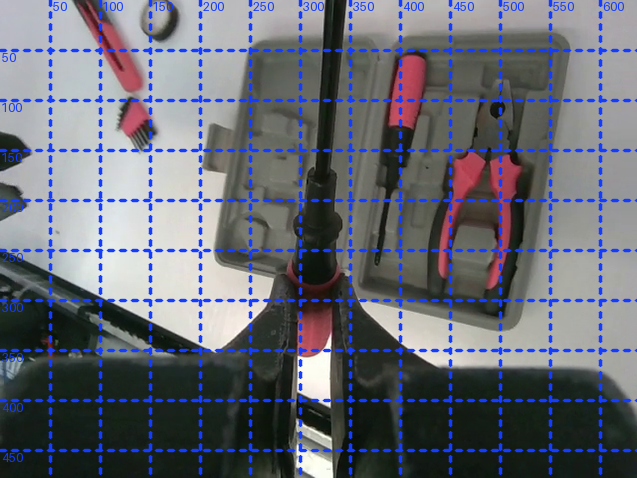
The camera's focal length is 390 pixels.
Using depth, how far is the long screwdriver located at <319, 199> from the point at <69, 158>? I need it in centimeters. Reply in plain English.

My estimate is 47.3 cm.

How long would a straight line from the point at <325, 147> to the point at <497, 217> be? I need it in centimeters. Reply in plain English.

Roughly 21.3 cm in a straight line.

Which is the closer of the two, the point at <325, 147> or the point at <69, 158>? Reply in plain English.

The point at <325, 147> is closer to the camera.

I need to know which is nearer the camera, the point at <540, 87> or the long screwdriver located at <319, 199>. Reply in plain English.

The long screwdriver located at <319, 199> is in front.

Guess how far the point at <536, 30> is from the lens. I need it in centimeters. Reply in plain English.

Its depth is about 27.9 cm.

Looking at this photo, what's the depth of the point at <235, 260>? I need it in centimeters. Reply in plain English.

I'd estimate 34.8 cm.

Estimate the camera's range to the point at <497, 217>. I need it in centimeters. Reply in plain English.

About 27.6 cm from the camera.

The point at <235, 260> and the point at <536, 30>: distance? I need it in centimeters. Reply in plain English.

About 29.7 cm, straight-line.

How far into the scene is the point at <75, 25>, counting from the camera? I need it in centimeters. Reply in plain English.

The point at <75, 25> sits about 47.2 cm away.

